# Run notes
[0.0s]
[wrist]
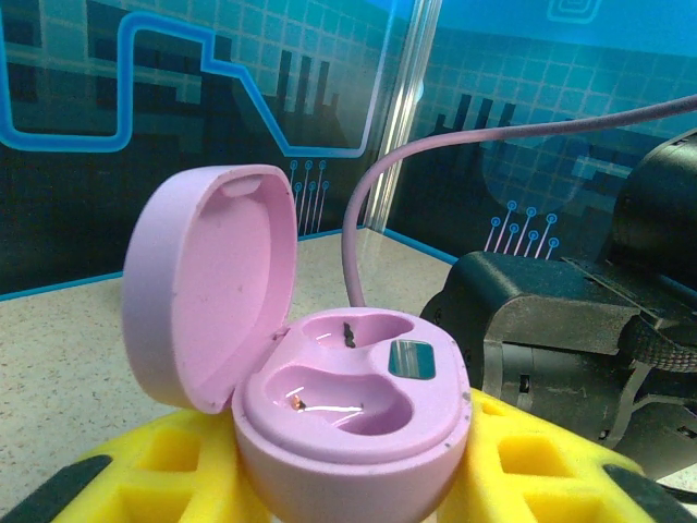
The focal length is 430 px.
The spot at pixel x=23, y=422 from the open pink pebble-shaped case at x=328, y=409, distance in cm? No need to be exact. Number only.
33
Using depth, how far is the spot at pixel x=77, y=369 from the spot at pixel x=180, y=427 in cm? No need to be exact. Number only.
36
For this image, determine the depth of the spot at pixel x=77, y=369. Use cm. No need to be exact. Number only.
36
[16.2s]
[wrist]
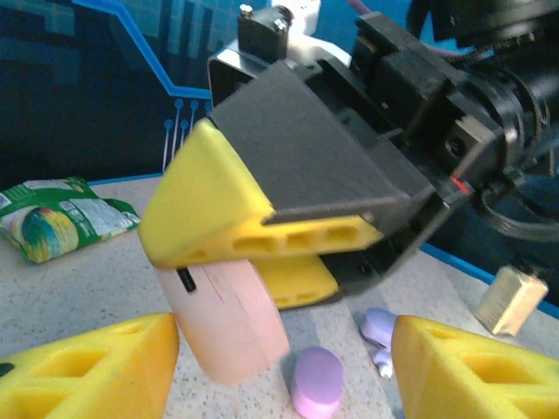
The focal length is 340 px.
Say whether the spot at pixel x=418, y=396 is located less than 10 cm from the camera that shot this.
Yes
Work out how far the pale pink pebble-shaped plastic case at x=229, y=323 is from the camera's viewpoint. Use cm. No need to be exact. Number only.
9
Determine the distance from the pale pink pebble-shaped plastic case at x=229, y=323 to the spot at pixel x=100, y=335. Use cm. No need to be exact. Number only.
3
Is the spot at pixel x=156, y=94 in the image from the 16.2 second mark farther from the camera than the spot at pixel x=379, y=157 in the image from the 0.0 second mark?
No
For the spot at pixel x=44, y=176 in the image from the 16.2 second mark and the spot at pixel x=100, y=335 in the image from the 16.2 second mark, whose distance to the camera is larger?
spot at pixel x=44, y=176 in the image from the 16.2 second mark
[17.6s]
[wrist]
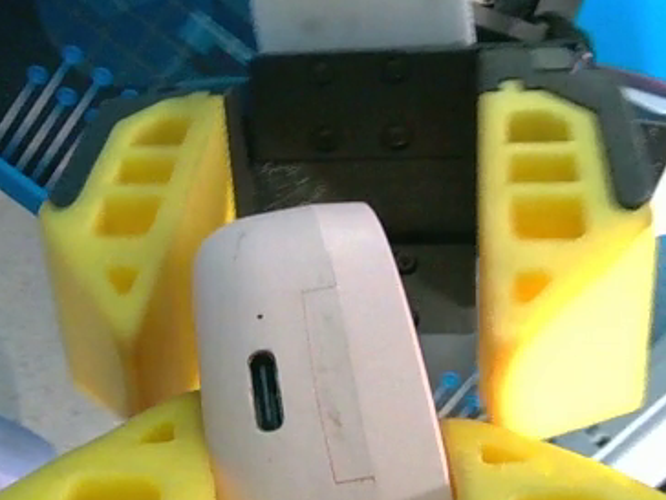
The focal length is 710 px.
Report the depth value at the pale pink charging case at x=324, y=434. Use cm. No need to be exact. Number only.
7
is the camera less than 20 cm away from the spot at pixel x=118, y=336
Yes
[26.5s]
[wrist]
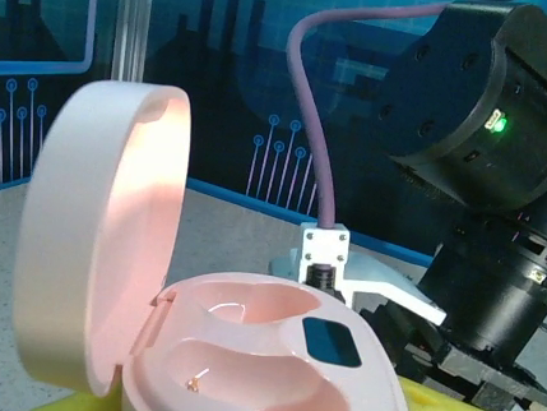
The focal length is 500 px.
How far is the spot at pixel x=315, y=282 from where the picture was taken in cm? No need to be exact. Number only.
22
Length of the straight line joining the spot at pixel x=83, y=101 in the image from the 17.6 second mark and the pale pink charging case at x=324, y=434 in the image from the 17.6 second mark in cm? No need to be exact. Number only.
71
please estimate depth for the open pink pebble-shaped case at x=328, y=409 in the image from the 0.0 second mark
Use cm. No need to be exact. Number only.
7
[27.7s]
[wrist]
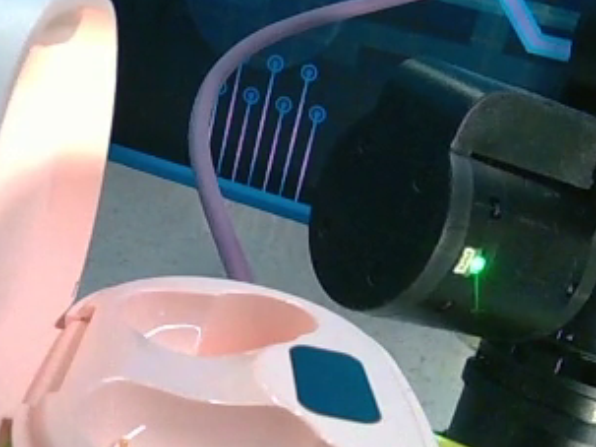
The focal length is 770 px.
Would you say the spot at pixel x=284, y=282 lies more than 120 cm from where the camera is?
No
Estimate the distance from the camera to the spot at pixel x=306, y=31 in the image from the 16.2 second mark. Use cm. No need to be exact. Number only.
17
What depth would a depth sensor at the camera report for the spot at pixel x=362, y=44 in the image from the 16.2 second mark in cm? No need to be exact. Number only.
11
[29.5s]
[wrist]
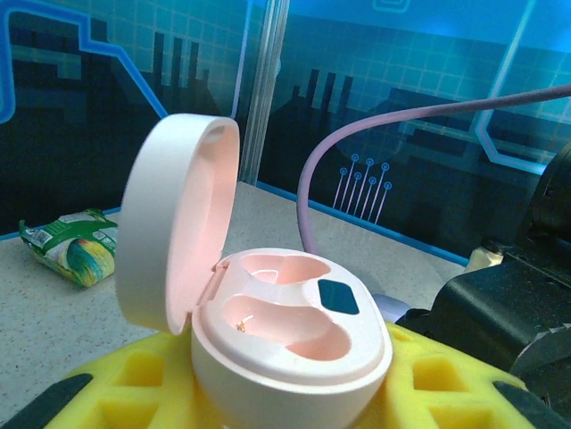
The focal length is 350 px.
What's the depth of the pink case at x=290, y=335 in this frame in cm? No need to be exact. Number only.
7
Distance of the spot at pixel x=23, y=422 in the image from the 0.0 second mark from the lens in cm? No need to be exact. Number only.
30
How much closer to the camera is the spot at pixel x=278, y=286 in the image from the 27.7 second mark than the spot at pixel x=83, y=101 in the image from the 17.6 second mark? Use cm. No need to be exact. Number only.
11
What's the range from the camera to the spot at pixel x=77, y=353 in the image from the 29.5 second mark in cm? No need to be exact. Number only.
31
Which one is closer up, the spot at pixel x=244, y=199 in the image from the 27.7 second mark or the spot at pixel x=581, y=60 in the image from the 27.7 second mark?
spot at pixel x=581, y=60 in the image from the 27.7 second mark
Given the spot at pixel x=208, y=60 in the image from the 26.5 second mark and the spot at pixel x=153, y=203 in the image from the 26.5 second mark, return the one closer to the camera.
spot at pixel x=153, y=203 in the image from the 26.5 second mark
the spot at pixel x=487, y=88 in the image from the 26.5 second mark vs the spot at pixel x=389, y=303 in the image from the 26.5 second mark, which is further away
spot at pixel x=389, y=303 in the image from the 26.5 second mark
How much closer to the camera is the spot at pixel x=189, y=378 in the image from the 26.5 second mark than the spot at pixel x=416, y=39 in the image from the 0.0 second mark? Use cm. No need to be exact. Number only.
75
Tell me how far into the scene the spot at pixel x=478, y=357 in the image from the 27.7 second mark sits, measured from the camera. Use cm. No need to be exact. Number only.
26
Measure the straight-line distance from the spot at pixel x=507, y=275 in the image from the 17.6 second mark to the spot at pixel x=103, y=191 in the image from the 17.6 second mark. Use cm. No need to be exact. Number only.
7
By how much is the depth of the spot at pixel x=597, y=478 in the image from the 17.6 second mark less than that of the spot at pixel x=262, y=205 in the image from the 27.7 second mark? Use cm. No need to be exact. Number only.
73
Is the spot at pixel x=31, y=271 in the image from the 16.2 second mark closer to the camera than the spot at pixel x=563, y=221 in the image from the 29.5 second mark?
No
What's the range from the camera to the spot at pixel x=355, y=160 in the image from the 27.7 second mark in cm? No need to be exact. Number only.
22
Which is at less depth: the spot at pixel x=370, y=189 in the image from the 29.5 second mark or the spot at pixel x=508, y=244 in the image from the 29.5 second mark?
spot at pixel x=508, y=244 in the image from the 29.5 second mark
